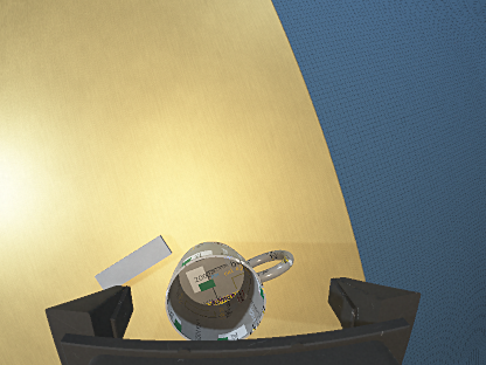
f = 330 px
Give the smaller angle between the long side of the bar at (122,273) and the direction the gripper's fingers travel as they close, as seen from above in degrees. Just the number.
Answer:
31
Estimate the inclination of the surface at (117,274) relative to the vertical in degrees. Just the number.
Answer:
90
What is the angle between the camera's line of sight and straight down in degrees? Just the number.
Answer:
8
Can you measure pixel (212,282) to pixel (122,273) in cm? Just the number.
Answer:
10
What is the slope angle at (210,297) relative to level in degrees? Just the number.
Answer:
0
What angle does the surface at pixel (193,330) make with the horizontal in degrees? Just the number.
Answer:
89
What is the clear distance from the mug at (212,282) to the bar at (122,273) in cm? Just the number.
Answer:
1
